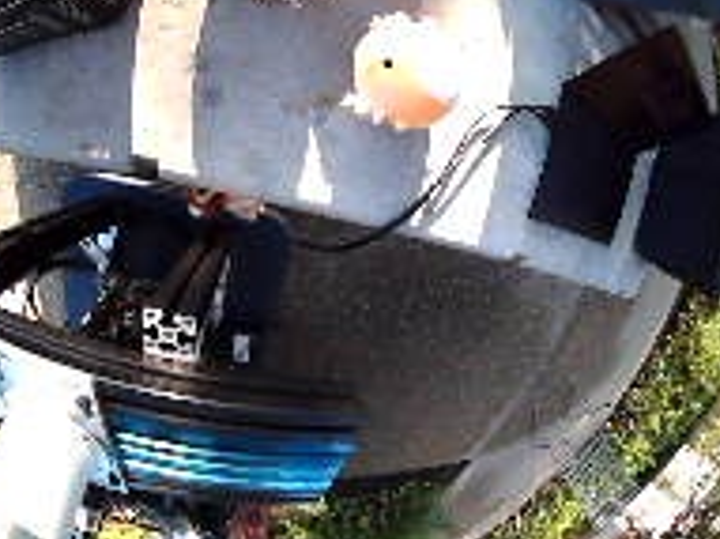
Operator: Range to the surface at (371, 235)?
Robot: 40.8 centimeters.
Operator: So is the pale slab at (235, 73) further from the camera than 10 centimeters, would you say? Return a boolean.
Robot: True
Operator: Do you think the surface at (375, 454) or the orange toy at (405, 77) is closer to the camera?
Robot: The orange toy at (405, 77).
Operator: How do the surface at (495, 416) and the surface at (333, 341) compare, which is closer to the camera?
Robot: The surface at (333, 341).
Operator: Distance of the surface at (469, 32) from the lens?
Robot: 30.2 centimeters.
